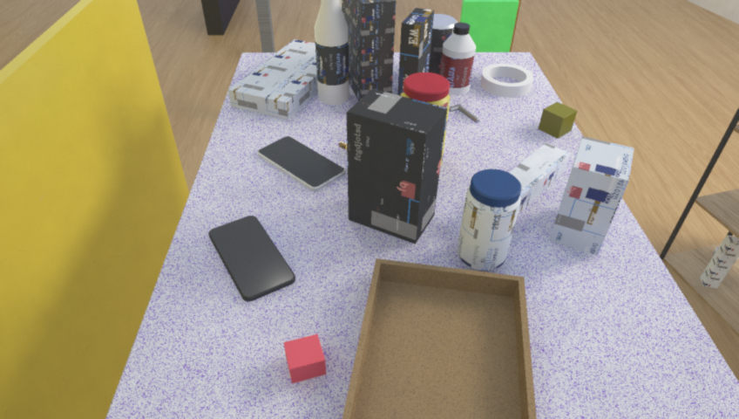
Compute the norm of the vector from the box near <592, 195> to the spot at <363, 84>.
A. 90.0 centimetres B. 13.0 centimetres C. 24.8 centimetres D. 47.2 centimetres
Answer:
D
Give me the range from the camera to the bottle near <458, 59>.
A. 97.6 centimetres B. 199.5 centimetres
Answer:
A
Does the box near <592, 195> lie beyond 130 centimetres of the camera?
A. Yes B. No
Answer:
B
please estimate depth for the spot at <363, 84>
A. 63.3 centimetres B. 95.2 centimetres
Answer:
B
